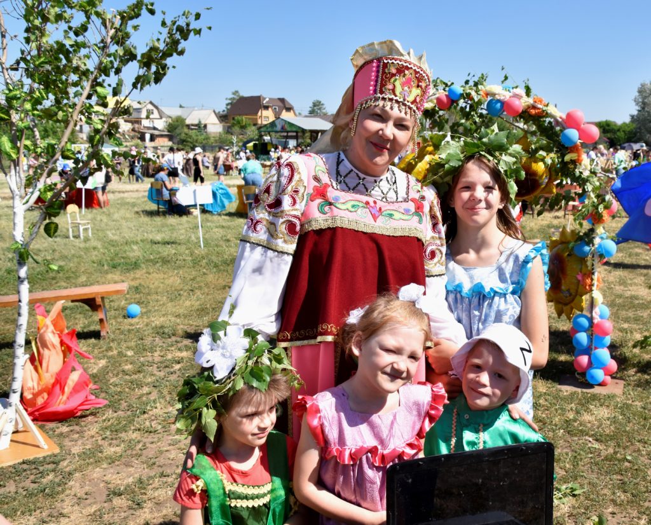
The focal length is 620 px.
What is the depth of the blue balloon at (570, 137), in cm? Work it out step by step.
Opposite edges: (569, 128), (569, 147)
Real size ≈ 11.7 cm
Apparent size = 147 − 128 = 19 px
Distance = focal length × real size / apparent size = 620 × 11.7 / 19 = 381.8 cm
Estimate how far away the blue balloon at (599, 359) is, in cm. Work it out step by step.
Opposite edges: (590, 358), (610, 358)
Real size ≈ 17.5 cm
Apparent size = 610 − 590 = 20 px
Distance = focal length × real size / apparent size = 620 × 17.5 / 20 = 542.5 cm
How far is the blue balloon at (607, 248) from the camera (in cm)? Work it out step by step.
Opposite edges: (595, 248), (617, 248)
Real size ≈ 18.2 cm
Apparent size = 617 − 595 = 22 px
Distance = focal length × real size / apparent size = 620 × 18.2 / 22 = 512.9 cm
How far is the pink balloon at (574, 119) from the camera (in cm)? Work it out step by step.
Opposite edges: (576, 109), (576, 129)
Real size ≈ 12.9 cm
Apparent size = 129 − 109 = 20 px
Distance = focal length × real size / apparent size = 620 × 12.9 / 20 = 399.9 cm
